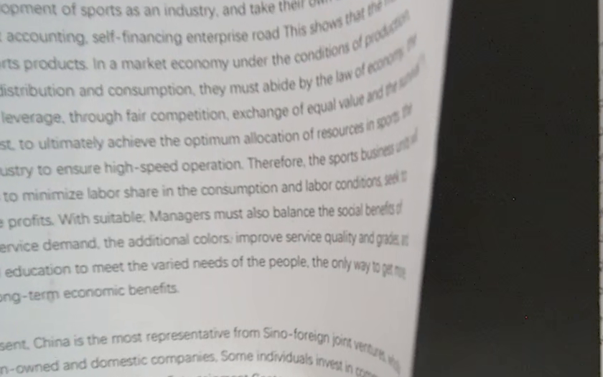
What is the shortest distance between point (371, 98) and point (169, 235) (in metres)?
0.067

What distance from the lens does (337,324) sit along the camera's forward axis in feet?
0.463

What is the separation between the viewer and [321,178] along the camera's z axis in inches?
5.59

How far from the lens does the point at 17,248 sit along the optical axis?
14.8cm

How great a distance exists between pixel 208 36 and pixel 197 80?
1.1 centimetres

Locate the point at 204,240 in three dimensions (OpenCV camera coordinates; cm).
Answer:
(-2.6, 1.5, 14.4)

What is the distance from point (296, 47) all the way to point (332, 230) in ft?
0.160

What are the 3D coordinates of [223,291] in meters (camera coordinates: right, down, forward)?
(-0.021, 0.028, 0.144)

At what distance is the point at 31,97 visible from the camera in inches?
5.81

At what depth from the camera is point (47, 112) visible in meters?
0.147

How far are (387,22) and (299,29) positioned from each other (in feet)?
0.080

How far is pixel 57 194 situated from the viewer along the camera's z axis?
14.7 centimetres

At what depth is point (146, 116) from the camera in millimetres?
146

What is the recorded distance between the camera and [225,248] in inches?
5.67

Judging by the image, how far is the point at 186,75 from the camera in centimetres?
14.5

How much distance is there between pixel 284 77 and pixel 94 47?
50mm

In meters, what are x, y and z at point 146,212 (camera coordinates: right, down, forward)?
(-0.042, 0.007, 0.146)

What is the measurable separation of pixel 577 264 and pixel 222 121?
11.2 cm
